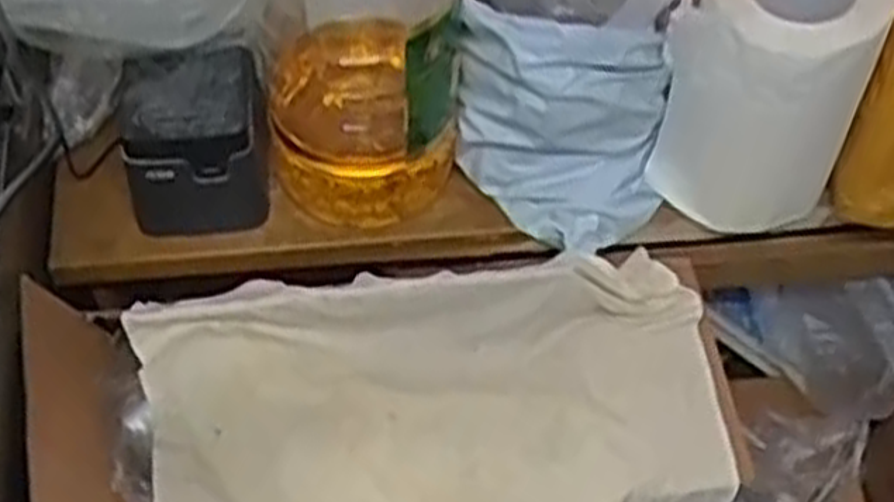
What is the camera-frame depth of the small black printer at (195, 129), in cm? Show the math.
Edge pixels: (195, 49), (195, 235)
Real span parallel to the image plane ≈ 15.6 cm
Span in the image = 235 − 49 = 186 px
Focal length ≈ 1100 px
Distance = focal length × real span ÷ span in the image = 1100 × 15.6 ÷ 186 = 92.3 cm
